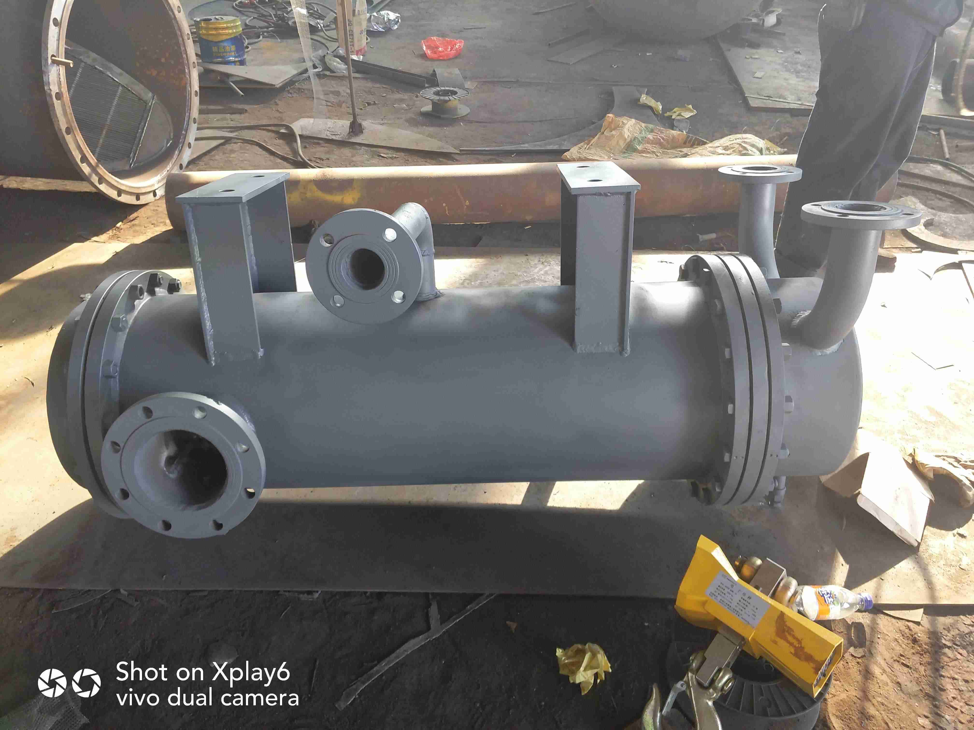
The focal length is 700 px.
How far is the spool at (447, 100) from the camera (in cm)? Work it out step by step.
Edge pixels: (421, 109), (469, 109)
Physical size ≈ 26.4 cm
Apparent size = 469 - 421 = 48 px
Depth = focal length × physical size / apparent size = 700 × 26.4 / 48 = 385.0 cm
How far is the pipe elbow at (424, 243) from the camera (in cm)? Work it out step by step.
Edge pixels: (405, 203), (433, 298)
Physical size ≈ 17.4 cm
Apparent size = √((433 - 405)² + (298 - 203)²) = 99 px
Depth = focal length × physical size / apparent size = 700 × 17.4 / 99 = 123.0 cm
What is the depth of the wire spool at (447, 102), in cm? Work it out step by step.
Edge pixels: (421, 109), (469, 109)
Physical size ≈ 26.5 cm
Apparent size = 469 - 421 = 48 px
Depth = focal length × physical size / apparent size = 700 × 26.5 / 48 = 386.5 cm
